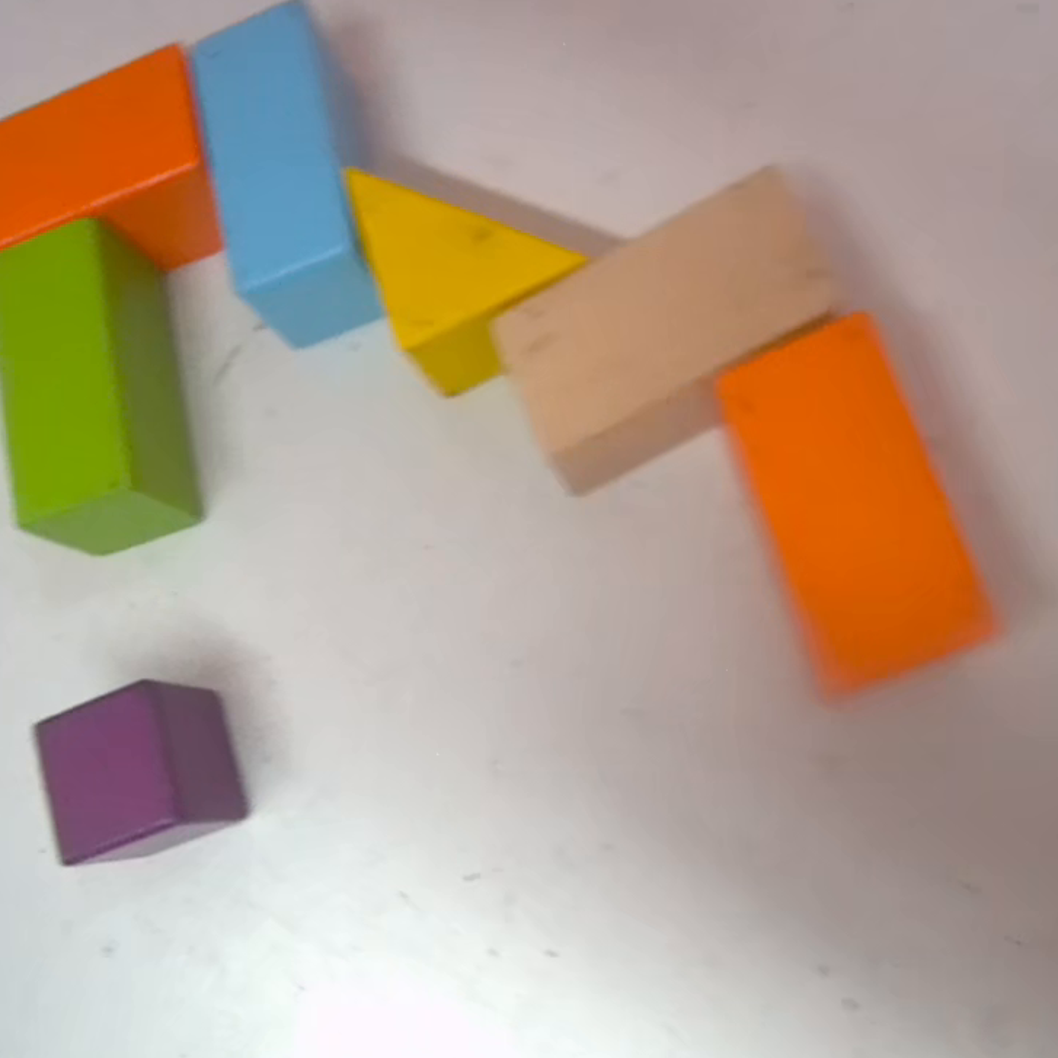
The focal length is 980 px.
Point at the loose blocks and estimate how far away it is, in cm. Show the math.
Location: (668, 325)
Opposite edges: (524, 410), (831, 247)
Span in the image = sqrt((831 - 524)**2 + (410 - 247)**2) = 348 px
Physical span ~ 6.3 cm
Depth = focal length * physical span / span in the image = 980 * 6.3 / 348 = 17.7 cm
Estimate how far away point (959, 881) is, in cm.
19.2
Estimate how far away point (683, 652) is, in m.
0.208
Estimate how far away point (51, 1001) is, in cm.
23.4
